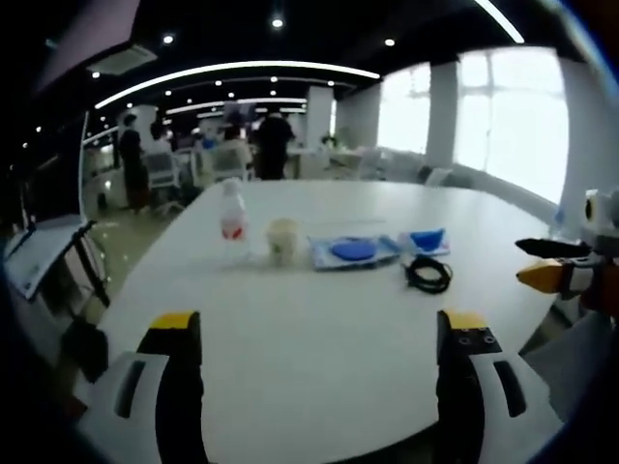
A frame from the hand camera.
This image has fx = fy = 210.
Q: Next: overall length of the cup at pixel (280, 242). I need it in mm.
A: ~96 millimeters
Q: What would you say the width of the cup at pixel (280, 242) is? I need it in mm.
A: ~54 millimeters
